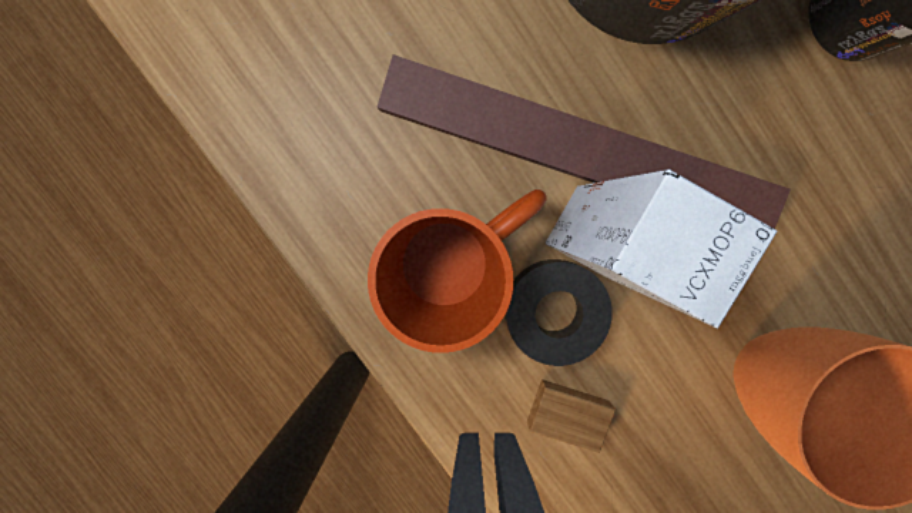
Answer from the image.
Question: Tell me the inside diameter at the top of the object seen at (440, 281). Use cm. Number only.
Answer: 6.9

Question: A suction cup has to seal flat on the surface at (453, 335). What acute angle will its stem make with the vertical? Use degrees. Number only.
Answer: 88

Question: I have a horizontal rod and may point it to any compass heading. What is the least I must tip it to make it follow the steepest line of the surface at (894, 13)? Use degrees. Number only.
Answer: 90

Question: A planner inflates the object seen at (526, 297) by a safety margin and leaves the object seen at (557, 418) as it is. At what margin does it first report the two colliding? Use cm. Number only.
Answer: 1.6

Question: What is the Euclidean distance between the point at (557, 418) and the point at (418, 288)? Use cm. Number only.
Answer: 13.1

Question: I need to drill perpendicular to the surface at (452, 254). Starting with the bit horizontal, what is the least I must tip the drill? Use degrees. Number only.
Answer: 90

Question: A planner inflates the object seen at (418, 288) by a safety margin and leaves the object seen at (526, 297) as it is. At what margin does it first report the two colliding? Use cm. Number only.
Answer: 1.3

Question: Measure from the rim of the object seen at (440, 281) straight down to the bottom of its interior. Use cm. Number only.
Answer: 7.6

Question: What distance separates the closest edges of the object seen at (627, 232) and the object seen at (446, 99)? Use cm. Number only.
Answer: 0.6

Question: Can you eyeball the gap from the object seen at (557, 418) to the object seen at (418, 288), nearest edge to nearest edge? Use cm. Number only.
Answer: 7.3

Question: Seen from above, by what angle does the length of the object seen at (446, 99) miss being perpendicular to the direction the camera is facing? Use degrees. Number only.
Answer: 18

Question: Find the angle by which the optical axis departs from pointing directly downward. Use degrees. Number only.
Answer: 6

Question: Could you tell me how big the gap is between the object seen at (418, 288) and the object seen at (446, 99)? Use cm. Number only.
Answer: 2.8

